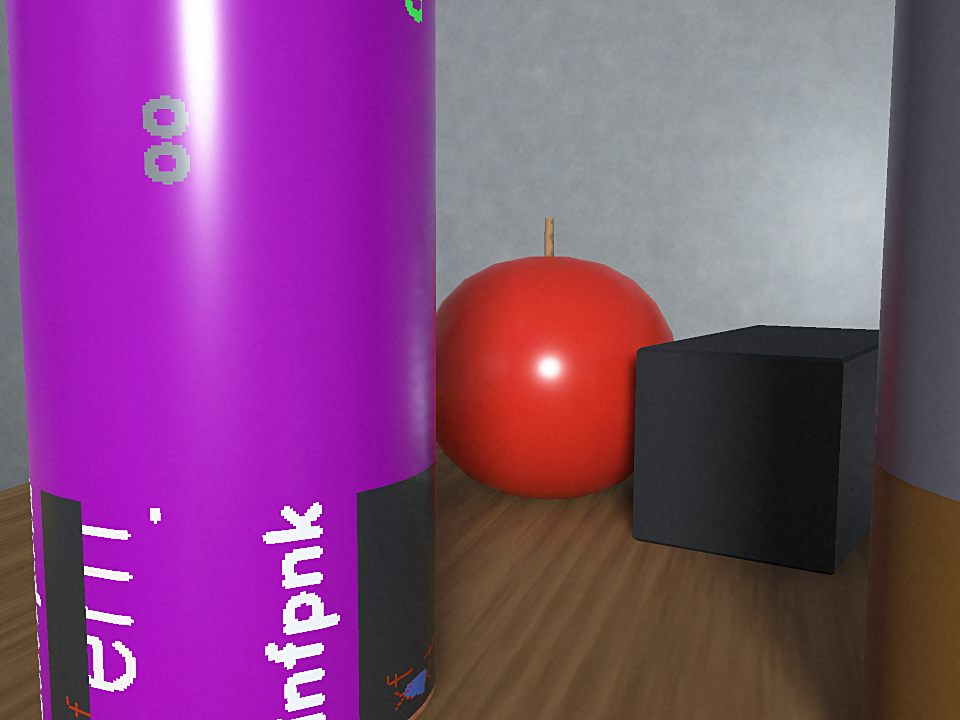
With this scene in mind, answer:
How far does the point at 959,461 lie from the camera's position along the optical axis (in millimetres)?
91

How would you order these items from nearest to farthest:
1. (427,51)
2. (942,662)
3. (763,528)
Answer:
1. (942,662)
2. (427,51)
3. (763,528)

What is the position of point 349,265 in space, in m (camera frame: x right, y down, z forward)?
(-0.015, -0.011, 0.104)

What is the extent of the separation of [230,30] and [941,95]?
0.073 meters

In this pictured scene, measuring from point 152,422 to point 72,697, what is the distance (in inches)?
1.41

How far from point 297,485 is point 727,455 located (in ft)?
0.389

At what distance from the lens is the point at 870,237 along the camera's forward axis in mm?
2817

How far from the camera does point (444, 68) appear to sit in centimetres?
319.3

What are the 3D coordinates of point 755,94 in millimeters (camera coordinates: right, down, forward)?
(865, -834, 2881)

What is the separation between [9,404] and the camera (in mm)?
3959

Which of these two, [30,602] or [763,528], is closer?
[30,602]

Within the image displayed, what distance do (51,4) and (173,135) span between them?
20 mm

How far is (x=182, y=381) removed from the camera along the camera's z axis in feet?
0.324

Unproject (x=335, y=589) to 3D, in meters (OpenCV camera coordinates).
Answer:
(-0.017, 0.027, 0.107)

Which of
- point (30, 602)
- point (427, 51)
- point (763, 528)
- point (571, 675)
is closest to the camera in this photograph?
point (427, 51)

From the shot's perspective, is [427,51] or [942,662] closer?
[942,662]

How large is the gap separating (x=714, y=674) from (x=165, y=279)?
0.101 meters

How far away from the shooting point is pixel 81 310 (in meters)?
0.100

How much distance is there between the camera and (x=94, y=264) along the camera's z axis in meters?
0.099

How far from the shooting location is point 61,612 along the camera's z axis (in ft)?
0.351

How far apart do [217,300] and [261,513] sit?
0.024 meters

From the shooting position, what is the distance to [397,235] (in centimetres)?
11.0
